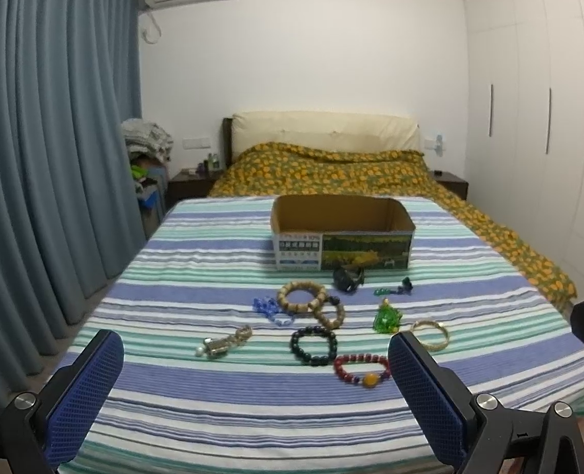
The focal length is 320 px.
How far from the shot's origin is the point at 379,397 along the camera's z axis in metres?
0.338

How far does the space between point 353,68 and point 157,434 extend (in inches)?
112.44

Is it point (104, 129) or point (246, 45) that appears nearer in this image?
point (104, 129)

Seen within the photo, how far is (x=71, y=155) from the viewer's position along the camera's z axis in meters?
1.434

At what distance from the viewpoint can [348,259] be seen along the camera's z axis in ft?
1.993

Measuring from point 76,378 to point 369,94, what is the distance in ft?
9.568

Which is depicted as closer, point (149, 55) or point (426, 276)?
point (426, 276)

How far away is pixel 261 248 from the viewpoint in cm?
70.5

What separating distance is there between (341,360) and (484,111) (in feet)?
9.783

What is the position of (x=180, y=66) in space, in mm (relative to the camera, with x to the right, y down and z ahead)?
(-931, -1513, 2372)

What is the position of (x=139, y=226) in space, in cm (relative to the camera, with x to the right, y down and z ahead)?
(-109.0, -7.8, 210.1)

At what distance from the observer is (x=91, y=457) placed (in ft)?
0.764

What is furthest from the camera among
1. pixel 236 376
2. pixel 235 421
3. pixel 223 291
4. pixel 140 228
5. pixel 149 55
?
pixel 149 55

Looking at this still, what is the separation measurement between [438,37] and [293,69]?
149.9 cm

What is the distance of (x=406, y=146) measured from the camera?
260.2 cm

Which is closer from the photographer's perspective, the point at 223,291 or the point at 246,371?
the point at 246,371

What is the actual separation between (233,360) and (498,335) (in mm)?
418

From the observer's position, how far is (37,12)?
899 mm

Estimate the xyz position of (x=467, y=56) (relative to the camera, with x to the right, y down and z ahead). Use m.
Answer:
(1.818, -1.787, 2.445)

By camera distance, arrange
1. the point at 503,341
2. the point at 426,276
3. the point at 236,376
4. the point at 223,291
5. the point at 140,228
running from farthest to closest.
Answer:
the point at 140,228 → the point at 426,276 → the point at 223,291 → the point at 503,341 → the point at 236,376

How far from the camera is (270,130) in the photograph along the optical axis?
2.496 metres

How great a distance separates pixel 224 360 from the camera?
39.3cm

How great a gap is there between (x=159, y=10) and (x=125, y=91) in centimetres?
84.6
